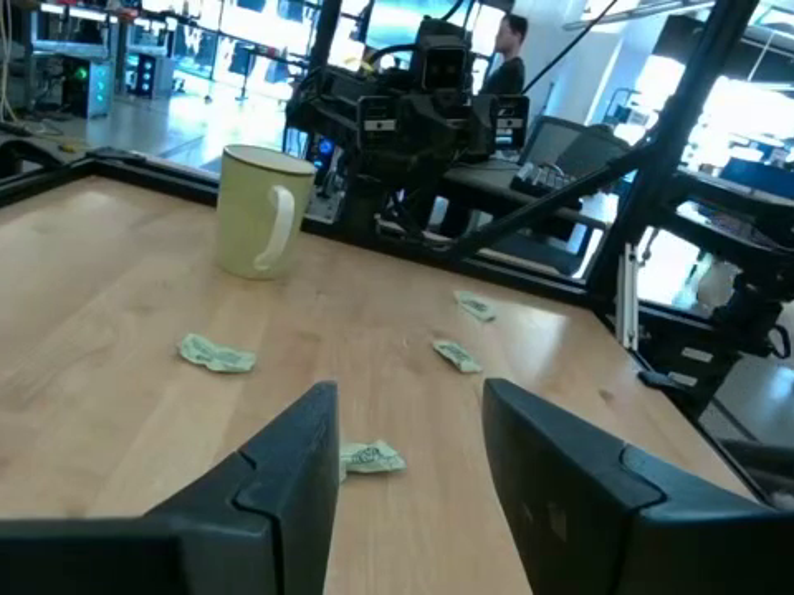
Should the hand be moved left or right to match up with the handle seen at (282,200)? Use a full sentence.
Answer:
To reach the handle seen at (282,200), the hand has to go left.
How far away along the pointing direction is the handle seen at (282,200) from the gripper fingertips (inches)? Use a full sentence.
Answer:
Depth-wise, along the approach, the handle seen at (282,200) lies in front of the fingers by 15.5 inches.
